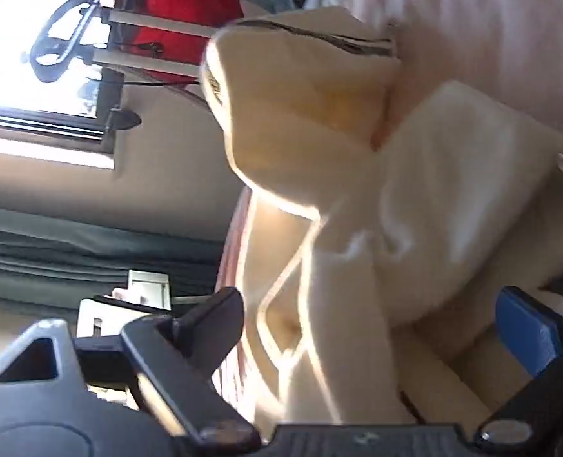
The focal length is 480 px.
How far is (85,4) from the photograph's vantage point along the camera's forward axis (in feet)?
3.552

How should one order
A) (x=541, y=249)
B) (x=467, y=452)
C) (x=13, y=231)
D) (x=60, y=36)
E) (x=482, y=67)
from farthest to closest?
(x=13, y=231)
(x=60, y=36)
(x=482, y=67)
(x=541, y=249)
(x=467, y=452)

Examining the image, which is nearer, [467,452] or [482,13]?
[467,452]

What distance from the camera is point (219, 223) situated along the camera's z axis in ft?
6.423

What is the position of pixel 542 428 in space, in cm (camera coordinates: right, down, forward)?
(3.6, 3.0, 5.8)

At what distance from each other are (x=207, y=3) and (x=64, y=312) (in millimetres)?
1488

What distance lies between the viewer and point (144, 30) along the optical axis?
3.692 feet

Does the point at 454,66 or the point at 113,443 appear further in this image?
the point at 454,66

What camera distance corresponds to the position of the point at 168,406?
0.071 metres

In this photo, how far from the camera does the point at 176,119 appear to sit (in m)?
1.644

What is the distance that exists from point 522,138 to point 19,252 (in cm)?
199.6

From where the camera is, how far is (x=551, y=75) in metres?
0.195

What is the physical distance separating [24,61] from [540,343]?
1.175 meters

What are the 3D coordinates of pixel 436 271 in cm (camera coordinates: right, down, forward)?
(4.8, 1.4, 14.5)

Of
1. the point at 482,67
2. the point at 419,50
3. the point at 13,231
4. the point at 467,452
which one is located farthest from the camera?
the point at 13,231

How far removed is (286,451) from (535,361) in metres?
0.064

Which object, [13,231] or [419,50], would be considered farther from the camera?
[13,231]

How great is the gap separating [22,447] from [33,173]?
1.905 meters

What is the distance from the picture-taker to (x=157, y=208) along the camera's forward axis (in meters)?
1.874

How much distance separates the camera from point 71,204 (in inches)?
70.91

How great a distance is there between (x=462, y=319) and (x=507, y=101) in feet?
0.436

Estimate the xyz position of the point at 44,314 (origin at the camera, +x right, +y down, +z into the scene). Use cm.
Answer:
(-106.9, 39.5, 194.1)

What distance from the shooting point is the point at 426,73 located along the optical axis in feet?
0.960
